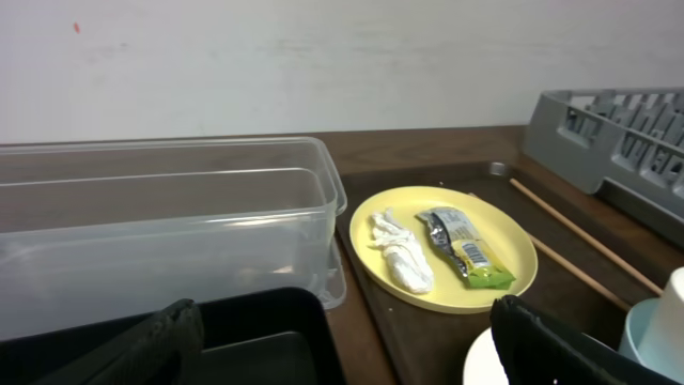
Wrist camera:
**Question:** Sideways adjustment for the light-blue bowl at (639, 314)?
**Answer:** Right by 213 millimetres

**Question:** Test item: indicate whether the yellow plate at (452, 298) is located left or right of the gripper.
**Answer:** Right

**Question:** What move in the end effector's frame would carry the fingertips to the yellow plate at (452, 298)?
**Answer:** Right by 95 millimetres, down by 146 millimetres and forward by 163 millimetres

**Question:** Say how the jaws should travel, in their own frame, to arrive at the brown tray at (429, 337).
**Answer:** Right by 67 millimetres, down by 152 millimetres and forward by 126 millimetres

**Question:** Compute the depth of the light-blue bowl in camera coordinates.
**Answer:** 248 millimetres

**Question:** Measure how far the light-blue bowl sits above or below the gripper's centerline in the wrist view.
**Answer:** Down by 116 millimetres

